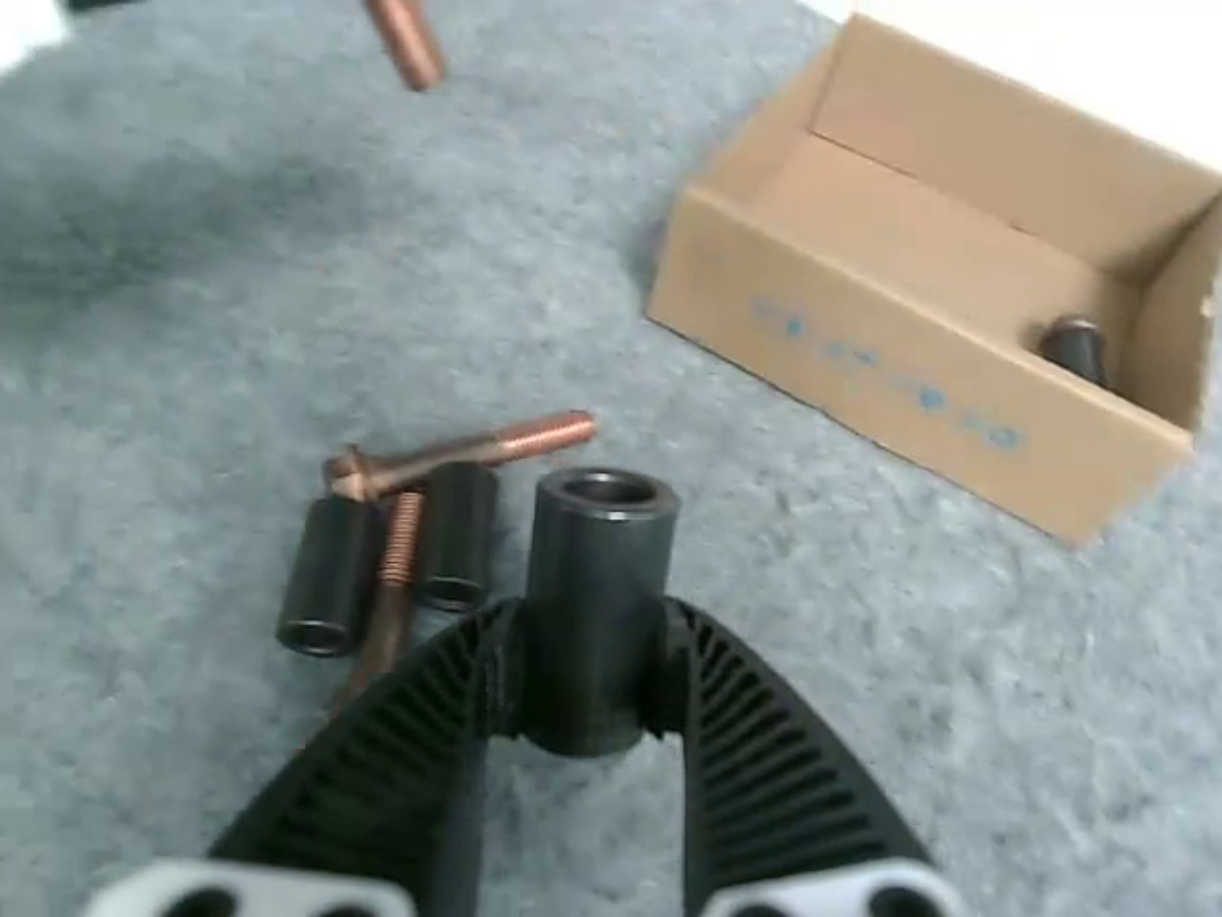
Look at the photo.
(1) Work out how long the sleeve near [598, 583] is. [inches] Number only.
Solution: 1.6
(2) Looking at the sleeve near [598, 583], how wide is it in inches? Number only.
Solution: 0.7
